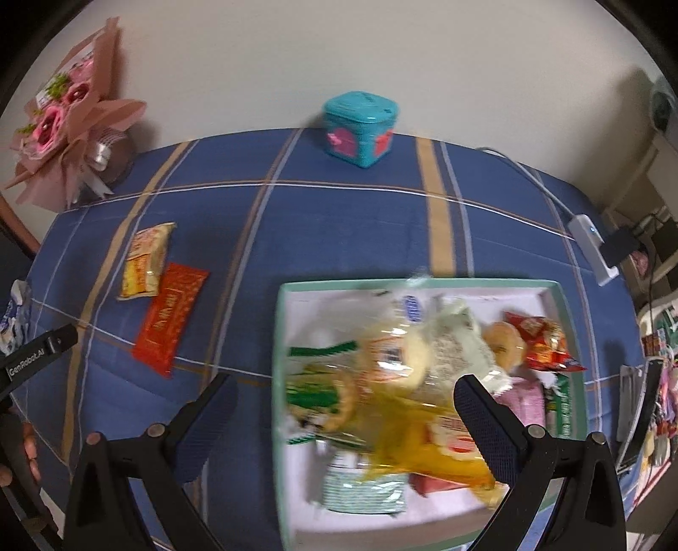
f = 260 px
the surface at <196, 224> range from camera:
0.271 metres
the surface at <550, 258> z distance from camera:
0.264 metres
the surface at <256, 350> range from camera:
0.214 metres
